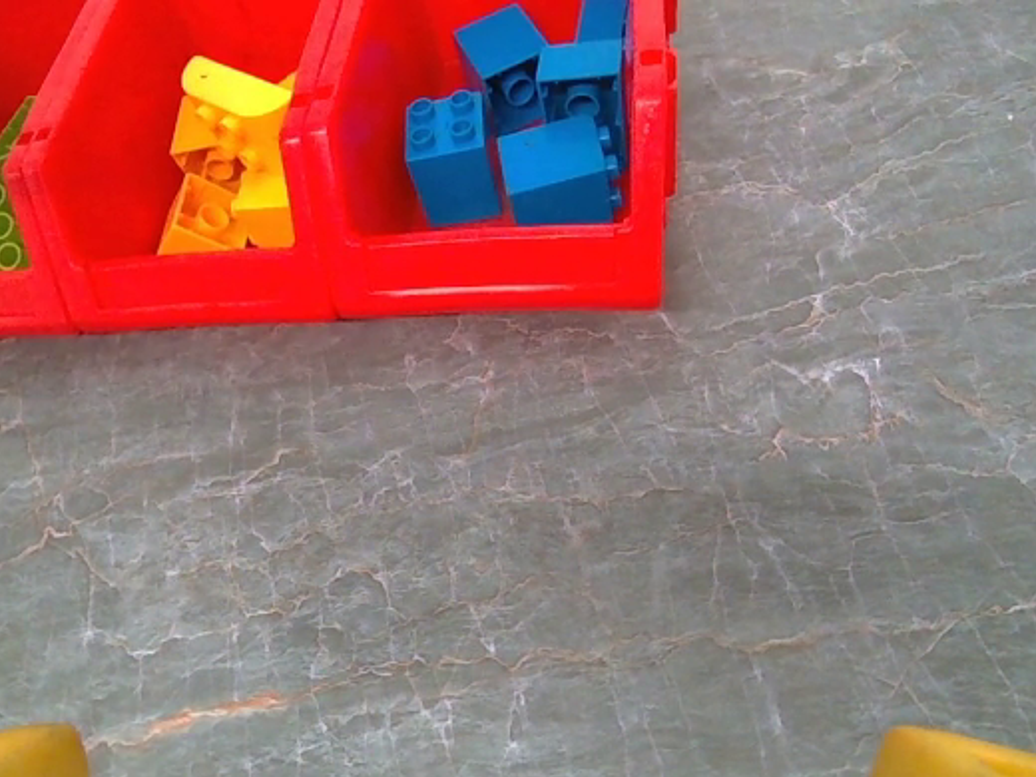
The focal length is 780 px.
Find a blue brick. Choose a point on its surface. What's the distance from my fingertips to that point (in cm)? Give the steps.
Where the fingertips would meet: pixel (481, 764), depth ≈ 9.3 cm
Blue brick: pixel (445, 138), depth ≈ 30.5 cm
Forward = object depth − fingertip depth = 30.5 − 9.3 = 21.2 cm
Right of the fingertips ≈ -1.3 cm
Down from the fingertips ≈ -16.6 cm
Total distance = √(forward² + right² + down²) = √(21.2² + (-1.3)² + (-16.6)²) = 27.0 cm
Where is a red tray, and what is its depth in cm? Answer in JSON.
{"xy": [96, 180], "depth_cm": 32.2}
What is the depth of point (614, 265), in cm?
26.0
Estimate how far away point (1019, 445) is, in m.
0.24
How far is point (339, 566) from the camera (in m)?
0.28
